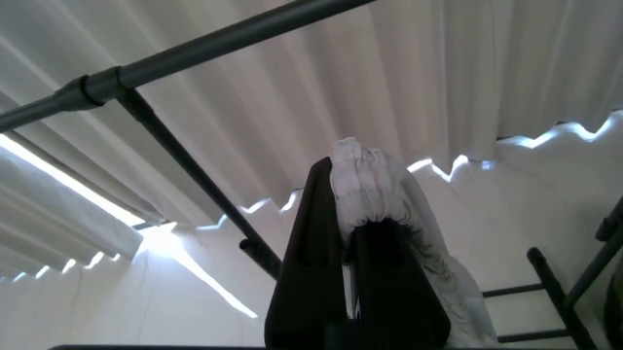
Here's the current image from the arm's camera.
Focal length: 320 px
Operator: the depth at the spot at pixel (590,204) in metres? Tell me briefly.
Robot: The camera is 1.20 m from the spot at pixel (590,204).
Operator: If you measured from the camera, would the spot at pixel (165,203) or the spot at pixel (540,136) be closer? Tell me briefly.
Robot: It's the spot at pixel (540,136).
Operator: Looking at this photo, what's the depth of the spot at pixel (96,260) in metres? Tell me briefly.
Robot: Maybe 1.87 m.
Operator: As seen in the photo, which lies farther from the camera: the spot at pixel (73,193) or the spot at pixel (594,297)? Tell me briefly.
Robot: The spot at pixel (73,193) is the more distant one.
